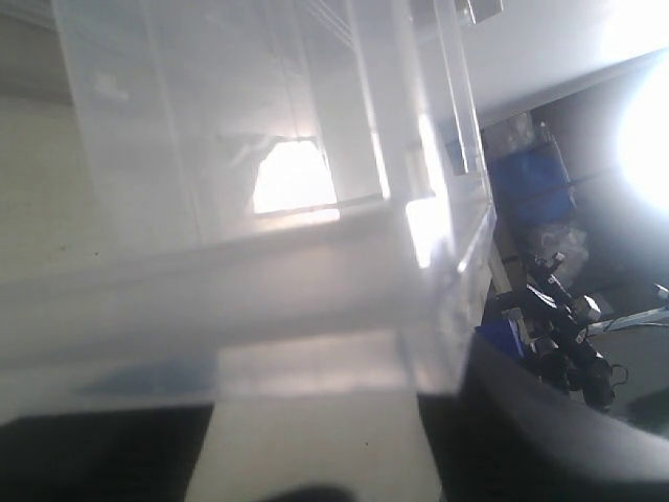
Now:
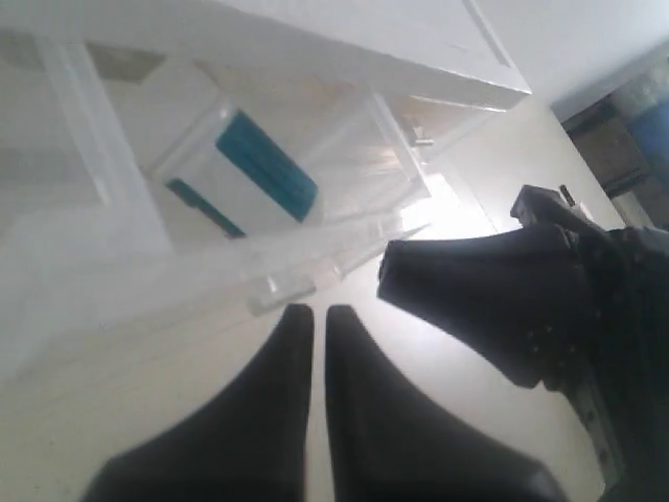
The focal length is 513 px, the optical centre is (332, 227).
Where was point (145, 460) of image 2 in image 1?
on the gripper
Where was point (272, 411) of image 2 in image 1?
on the gripper
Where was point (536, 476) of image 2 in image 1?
on the gripper
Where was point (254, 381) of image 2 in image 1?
on the gripper
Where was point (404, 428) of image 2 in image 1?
on the gripper
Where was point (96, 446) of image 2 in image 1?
out of view
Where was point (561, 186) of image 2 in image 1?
hidden
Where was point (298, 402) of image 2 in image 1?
on the gripper
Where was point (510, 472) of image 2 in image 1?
on the gripper
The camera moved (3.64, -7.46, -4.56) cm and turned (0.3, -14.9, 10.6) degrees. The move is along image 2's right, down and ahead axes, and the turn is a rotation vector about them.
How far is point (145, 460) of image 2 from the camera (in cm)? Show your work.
Match in image 1: it moves with the camera, so can't triangulate
Depth: about 5.7 cm
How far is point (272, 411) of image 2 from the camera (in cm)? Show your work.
Match in image 1: it moves with the camera, so can't triangulate
Depth: about 7.1 cm
